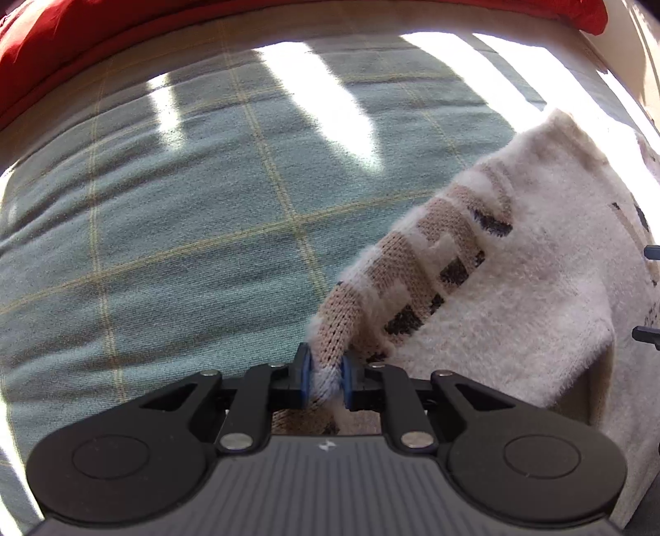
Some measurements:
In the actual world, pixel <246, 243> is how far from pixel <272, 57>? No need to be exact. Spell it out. two hundred twenty millimetres
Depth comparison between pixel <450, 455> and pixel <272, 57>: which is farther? pixel <272, 57>
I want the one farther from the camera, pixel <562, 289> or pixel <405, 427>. pixel <562, 289>
